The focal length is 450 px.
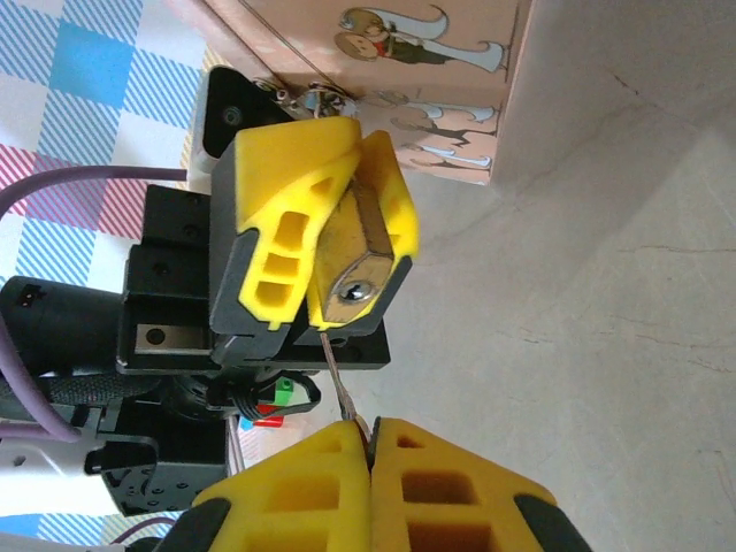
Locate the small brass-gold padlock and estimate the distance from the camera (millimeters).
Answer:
[368,247], 106 millimeters

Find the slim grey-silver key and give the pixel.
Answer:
[334,366]

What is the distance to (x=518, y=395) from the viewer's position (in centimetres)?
20.3

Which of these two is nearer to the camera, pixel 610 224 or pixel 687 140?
pixel 687 140

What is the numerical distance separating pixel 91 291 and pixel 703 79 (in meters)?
0.262

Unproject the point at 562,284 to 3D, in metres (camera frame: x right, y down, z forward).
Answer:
(0.086, 0.003, 0.192)

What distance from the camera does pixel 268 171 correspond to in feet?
0.382

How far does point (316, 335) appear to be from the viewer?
0.502ft

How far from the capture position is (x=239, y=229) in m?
0.114

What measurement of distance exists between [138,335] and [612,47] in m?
0.220

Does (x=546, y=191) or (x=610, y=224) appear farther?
(x=546, y=191)

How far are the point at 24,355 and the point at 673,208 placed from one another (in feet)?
0.837

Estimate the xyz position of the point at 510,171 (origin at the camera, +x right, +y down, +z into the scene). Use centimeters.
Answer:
(7.8, -5.6, 23.8)

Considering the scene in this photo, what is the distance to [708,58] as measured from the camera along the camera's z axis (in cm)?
15.5

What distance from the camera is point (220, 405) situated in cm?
20.3

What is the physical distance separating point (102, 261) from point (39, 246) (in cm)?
7.9

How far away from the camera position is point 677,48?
166 mm

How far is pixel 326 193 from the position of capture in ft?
0.377

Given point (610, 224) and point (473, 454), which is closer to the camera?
point (473, 454)
